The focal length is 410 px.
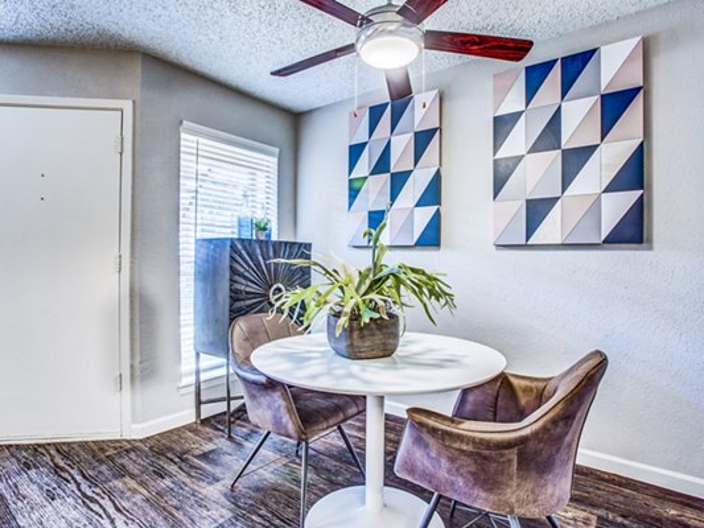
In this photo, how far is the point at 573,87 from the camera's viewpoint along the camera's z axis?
2.28 meters

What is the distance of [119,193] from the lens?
8.45ft

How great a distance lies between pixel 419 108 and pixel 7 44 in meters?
2.55

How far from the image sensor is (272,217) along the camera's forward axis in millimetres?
3534

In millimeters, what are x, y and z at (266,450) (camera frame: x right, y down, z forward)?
(-507, 1103, 2443)

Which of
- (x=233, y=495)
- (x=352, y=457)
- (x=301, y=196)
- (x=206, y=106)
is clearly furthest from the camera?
(x=301, y=196)

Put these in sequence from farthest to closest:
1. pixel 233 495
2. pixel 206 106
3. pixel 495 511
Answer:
pixel 206 106 → pixel 233 495 → pixel 495 511

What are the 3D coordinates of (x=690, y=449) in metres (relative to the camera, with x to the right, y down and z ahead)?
(1.64, 0.90, 2.02)

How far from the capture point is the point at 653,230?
210 cm

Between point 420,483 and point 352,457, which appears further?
point 352,457

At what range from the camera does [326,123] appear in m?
3.48

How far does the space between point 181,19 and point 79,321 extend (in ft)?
6.11

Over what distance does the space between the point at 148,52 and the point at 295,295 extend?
6.49 feet

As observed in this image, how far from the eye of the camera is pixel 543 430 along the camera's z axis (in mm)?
1189

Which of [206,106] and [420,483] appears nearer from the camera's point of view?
[420,483]

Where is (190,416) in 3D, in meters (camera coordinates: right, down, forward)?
(-1.11, 1.05, 2.84)

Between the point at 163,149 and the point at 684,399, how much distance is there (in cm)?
326

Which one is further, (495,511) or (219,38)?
(219,38)

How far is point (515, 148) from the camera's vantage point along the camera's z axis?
247cm

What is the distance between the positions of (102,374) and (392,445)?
1856mm

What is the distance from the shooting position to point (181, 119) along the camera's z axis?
2.81m

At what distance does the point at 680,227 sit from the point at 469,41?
138cm

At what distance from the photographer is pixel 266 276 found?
2.79m
